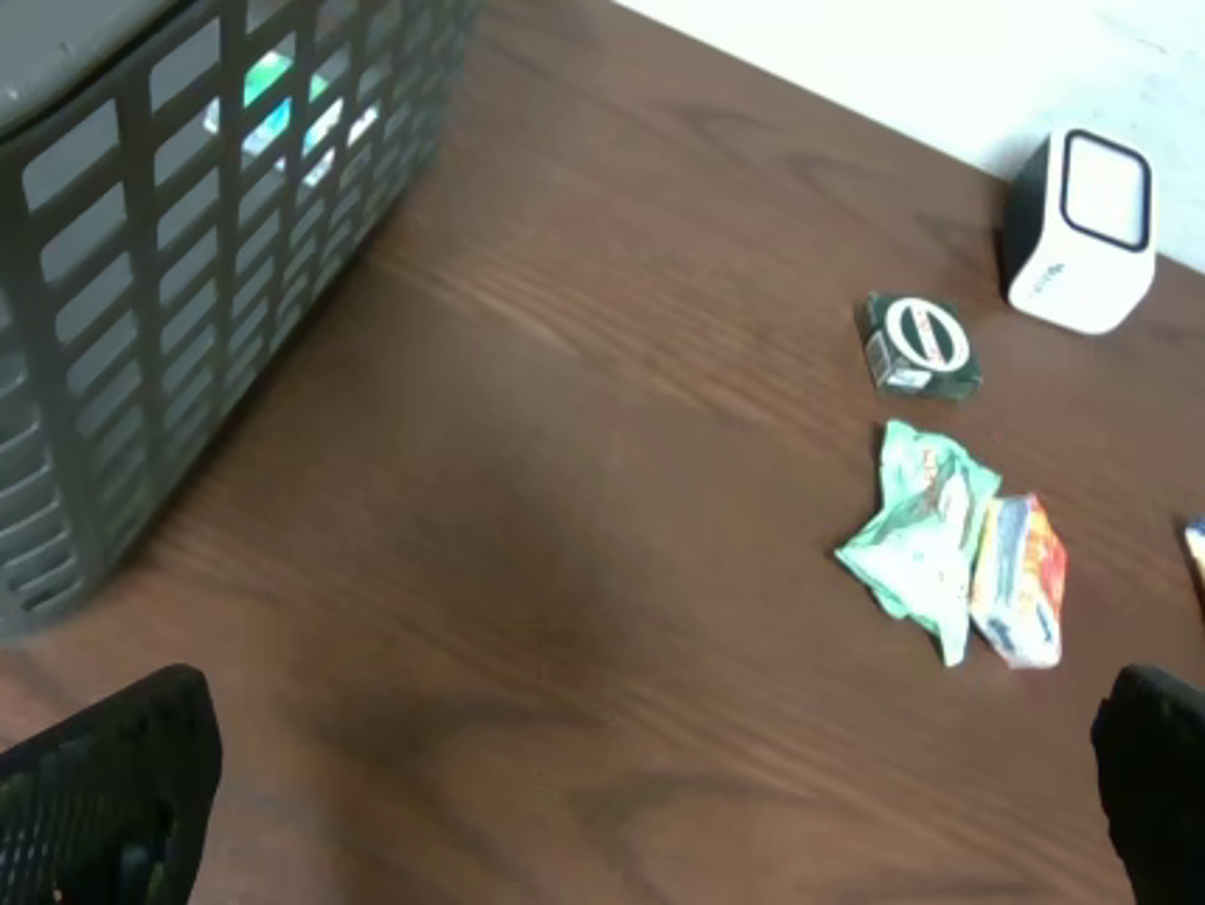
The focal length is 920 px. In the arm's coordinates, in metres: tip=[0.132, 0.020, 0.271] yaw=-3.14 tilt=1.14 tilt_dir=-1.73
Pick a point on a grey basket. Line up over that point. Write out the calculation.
Grey basket: pixel (66, 200)
Going straight down, the gripper lands: below the image
Offset right in the image ≈ -0.102 m
Offset up in the image ≈ 0.106 m
Image right, in the arm's axes = (cos(yaw), sin(yaw)) = (cos(-3.14), sin(-3.14)) = (-1.000, -0.002)
Image up, in the arm's axes = (-sin(yaw), cos(yaw)) = (0.002, -1.000)
Move = offset right · image right + offset up · image up = -0.102 · (-1.000, -0.002) + 0.106 · (0.002, -1.000) = (0.102, -0.106) m
Goal = tip + move = (0.132, 0.020) + (0.102, -0.106) = (0.234, -0.086) m
Length of the move = √(0.102² + (-0.106)²) = 0.147 m
Lined up already (within 0.02 m)? 0.147 ≥ 0.02, so no
